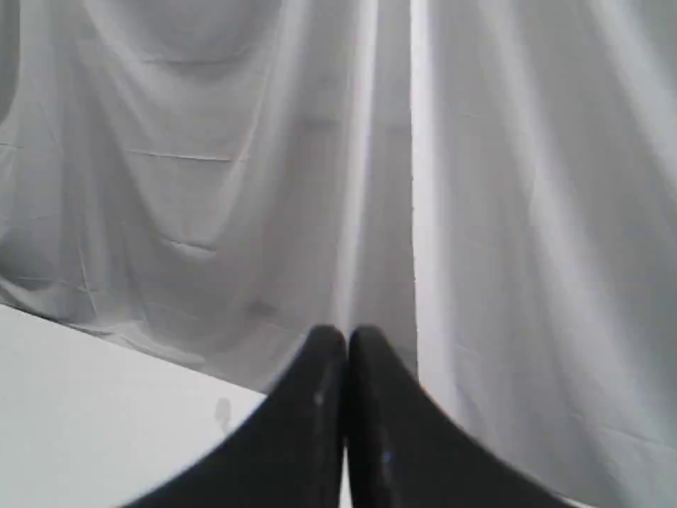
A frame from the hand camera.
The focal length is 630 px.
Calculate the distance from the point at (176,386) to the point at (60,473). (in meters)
Around 0.162 meters.

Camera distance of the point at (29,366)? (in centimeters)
Around 81.1 centimeters.

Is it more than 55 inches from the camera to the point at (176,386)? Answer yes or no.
No

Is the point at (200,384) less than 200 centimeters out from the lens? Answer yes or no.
Yes

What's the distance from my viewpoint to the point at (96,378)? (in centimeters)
Roughly 78.1 centimeters from the viewpoint.

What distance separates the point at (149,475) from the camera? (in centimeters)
62.7 centimeters.

